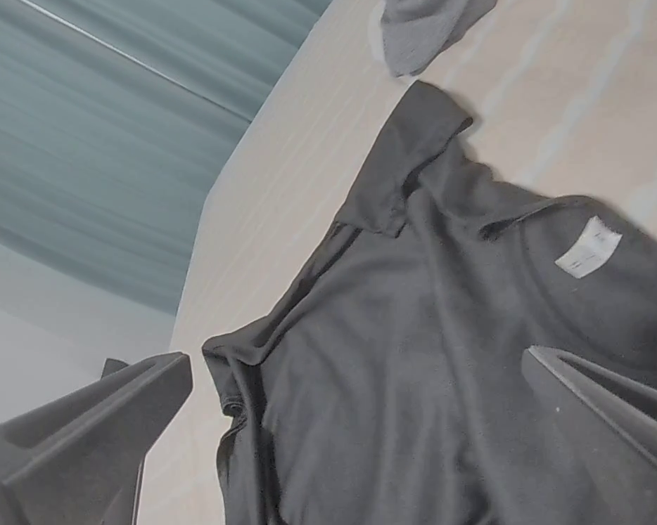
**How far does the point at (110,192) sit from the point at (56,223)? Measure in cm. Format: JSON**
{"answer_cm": 50.4}

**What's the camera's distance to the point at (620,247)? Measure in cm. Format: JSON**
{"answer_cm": 15.2}

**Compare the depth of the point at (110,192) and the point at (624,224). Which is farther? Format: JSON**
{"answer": "point at (110,192)"}

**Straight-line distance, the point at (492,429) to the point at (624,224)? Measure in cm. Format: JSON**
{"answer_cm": 12.1}

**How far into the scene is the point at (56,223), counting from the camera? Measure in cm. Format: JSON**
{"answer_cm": 198.5}

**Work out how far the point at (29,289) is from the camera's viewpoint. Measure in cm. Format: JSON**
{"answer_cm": 206.2}

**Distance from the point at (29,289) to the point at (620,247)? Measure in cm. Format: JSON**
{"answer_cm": 285.5}

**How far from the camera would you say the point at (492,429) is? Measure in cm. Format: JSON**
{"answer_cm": 16.7}

